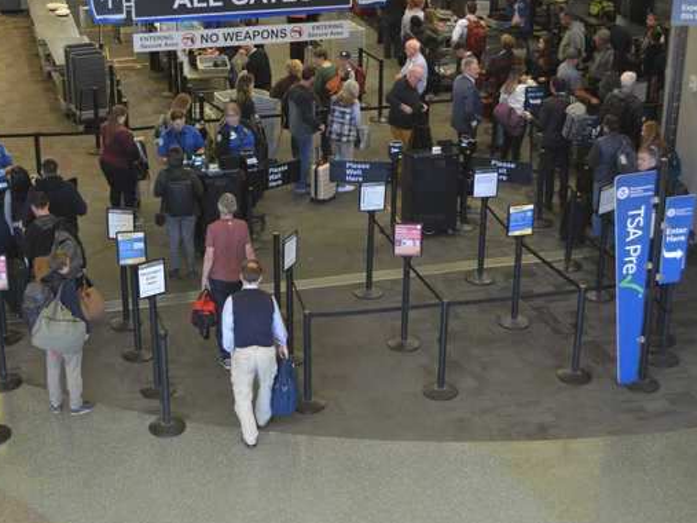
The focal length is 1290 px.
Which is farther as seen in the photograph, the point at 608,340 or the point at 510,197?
the point at 510,197

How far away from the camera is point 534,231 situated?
45.3 ft

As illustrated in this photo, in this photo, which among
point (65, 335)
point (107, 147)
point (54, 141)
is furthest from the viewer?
point (54, 141)

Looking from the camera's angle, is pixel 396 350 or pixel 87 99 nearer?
pixel 396 350

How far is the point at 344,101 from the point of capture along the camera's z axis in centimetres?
1457

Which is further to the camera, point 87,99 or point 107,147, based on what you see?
point 87,99

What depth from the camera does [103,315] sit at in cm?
1180

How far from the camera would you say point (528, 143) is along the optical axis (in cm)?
1724

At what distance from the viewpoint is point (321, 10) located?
469 inches

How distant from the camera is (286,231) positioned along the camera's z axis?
13.9 meters

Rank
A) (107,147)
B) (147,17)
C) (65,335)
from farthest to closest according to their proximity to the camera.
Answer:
(107,147) → (147,17) → (65,335)

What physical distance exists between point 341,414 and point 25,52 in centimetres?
1395

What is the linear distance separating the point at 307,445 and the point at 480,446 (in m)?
1.30

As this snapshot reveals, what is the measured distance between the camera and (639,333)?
10.7 m

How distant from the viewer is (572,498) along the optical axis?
9167mm

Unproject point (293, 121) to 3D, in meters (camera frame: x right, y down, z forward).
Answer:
(-0.63, -1.59, 14.68)

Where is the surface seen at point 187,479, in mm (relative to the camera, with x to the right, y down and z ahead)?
(-1155, 1563, 9295)

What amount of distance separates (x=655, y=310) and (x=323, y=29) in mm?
4659

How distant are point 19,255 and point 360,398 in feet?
12.5

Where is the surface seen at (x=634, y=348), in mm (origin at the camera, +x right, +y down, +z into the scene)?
(2338, 712, 10670)

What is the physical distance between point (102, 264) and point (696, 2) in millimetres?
6331

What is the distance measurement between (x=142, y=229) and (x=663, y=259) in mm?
5755

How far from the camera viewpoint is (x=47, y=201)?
10.9 m
